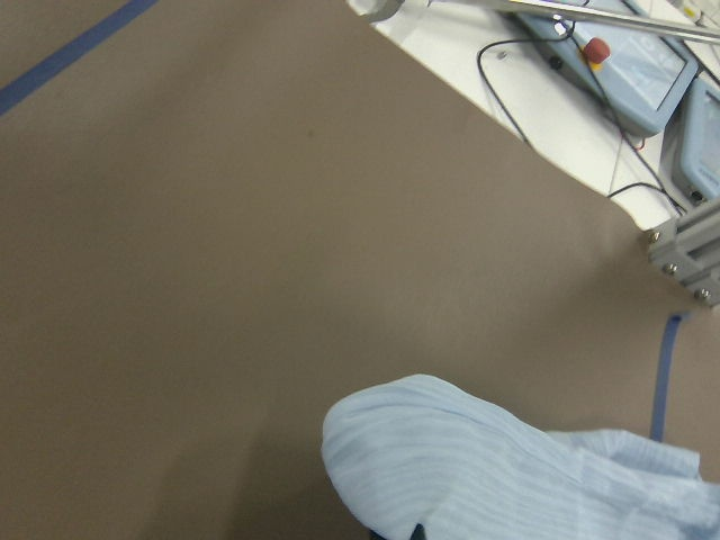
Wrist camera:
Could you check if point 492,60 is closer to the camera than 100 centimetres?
Yes
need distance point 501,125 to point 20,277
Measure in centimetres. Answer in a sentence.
The distance of point 501,125 from point 20,277 is about 31.9 centimetres.
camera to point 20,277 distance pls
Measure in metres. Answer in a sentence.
From the lens, point 20,277 is about 0.217 metres away.
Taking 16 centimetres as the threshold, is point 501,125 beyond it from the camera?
Yes
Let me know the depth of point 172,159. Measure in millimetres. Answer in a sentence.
The distance between the lens and point 172,159 is 268 millimetres.
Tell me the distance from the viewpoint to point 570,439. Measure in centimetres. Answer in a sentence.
The distance from the camera to point 570,439 is 29.1 centimetres.
